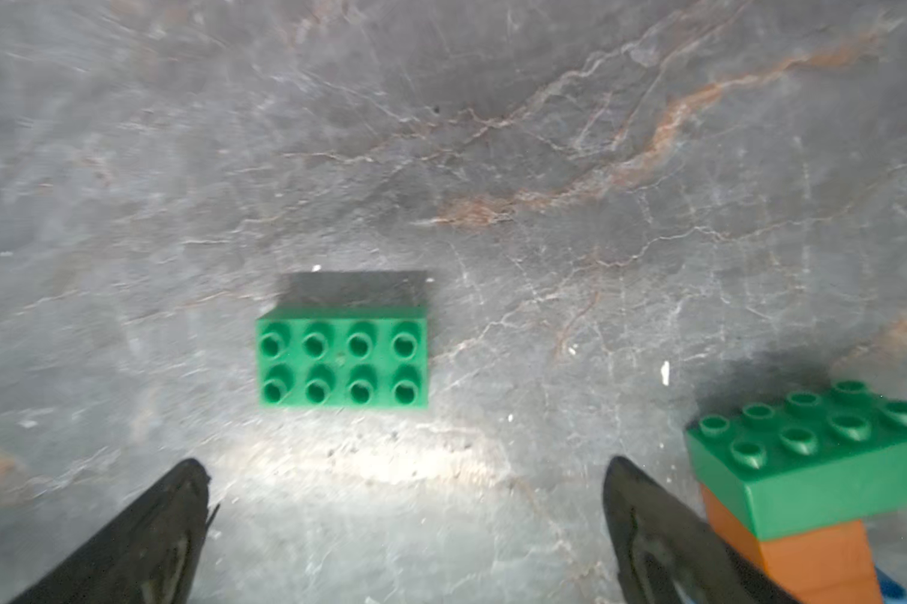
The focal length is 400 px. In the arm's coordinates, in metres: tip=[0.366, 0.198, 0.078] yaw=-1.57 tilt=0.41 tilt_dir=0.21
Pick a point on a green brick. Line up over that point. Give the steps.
Green brick: at (843, 455)
Going straight down, the gripper lands at: (420, 388)
Error right in the image ≈ 0.134 m
Error up in the image ≈ -0.012 m
Image right, in the arm's axes = (cos(yaw), sin(yaw)) = (cos(-1.57), sin(-1.57)) = (0.001, -1.000)
Image up, in the arm's axes = (-sin(yaw), cos(yaw)) = (1.000, 0.001)
Move = error right × image right + error up × image up = 0.134 × (0.001, -1.000) + (-0.012) × (1.000, 0.001) = (-0.012, -0.134) m
Goal = tip + move = (0.366, 0.198) + (-0.012, -0.134) = (0.354, 0.064) m
Distance to move = √((-0.012)² + (-0.134)²) = 0.135 m
Lined up already (within 0.02 m)? 0.135 ≥ 0.02, so no
